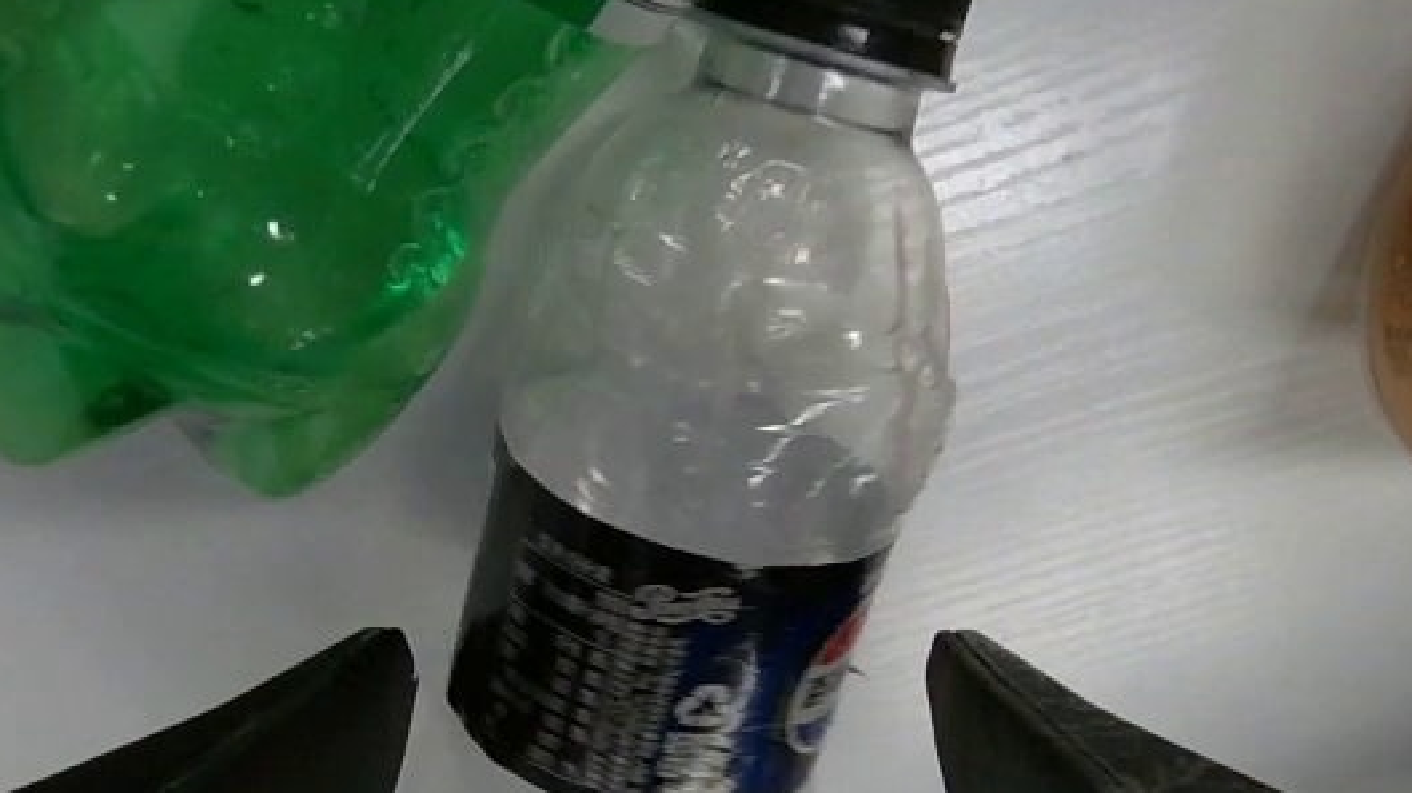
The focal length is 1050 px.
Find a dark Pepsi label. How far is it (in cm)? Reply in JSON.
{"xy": [655, 682], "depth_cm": 12.4}
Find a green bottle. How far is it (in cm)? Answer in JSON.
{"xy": [193, 140], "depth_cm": 8.8}
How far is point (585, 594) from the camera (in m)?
0.120
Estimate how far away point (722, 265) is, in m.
0.113
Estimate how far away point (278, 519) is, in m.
0.172
